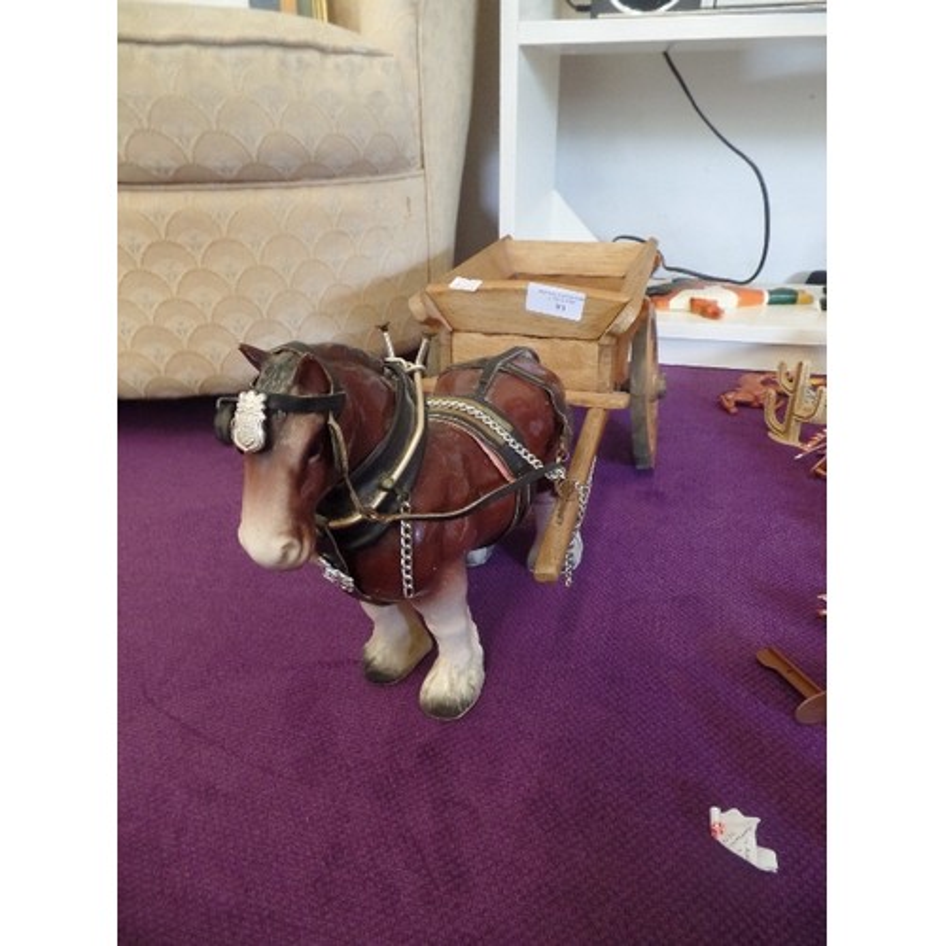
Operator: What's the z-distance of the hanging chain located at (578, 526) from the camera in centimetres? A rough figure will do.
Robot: About 98 cm
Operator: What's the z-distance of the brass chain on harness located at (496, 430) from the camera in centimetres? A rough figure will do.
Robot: About 88 cm
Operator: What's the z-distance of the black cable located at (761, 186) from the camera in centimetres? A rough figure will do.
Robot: About 162 cm
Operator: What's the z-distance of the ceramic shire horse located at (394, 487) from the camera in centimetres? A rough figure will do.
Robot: About 79 cm
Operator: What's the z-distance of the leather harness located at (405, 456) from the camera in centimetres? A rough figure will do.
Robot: About 80 cm
